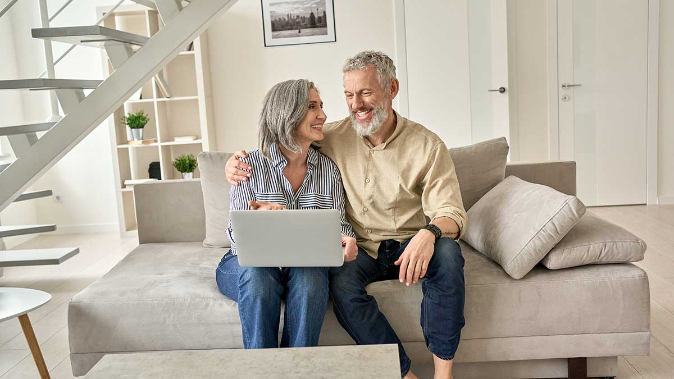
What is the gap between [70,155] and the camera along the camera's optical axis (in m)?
5.36

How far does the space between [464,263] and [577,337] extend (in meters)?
0.42

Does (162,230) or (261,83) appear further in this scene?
(261,83)

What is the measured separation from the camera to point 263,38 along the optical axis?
206 inches

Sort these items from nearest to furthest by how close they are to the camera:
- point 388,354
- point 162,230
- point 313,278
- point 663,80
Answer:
point 388,354
point 313,278
point 162,230
point 663,80

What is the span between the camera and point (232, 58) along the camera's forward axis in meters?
5.27

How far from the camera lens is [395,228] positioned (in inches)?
87.4

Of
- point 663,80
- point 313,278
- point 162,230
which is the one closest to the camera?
point 313,278

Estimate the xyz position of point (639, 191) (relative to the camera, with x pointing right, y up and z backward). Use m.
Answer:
(2.40, -0.01, -5.10)

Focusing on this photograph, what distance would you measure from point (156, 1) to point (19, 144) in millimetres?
934

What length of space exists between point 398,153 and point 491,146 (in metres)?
0.51

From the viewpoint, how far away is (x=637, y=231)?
13.8ft

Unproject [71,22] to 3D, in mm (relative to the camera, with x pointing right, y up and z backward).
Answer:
(-2157, 1356, -5223)

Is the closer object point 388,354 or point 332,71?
point 388,354

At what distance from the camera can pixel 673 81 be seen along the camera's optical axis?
4.96 meters

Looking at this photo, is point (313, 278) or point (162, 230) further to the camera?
point (162, 230)

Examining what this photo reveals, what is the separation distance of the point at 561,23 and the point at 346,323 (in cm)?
382

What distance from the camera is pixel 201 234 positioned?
2.82m

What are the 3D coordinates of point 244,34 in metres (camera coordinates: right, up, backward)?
(-0.76, 1.26, -5.24)

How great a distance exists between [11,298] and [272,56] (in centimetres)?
339

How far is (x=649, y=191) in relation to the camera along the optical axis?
508cm

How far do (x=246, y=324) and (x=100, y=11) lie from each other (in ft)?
12.2

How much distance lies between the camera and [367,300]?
2023 millimetres
